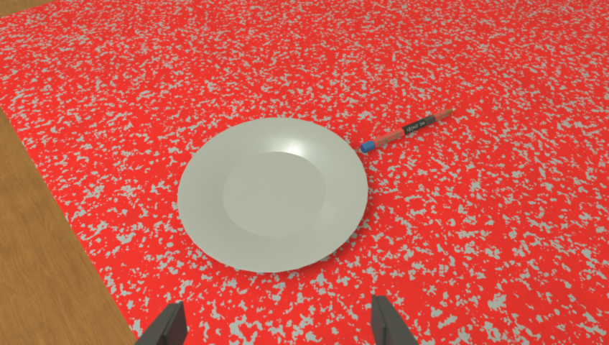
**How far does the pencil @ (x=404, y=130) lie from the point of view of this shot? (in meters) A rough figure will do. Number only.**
0.37

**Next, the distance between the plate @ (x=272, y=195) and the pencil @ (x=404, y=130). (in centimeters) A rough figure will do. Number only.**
16

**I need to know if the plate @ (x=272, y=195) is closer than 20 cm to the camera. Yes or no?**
No.

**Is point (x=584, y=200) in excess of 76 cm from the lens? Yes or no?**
No.

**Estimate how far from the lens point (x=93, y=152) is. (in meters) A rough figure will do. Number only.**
0.36

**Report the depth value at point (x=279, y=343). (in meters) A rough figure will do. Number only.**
0.24

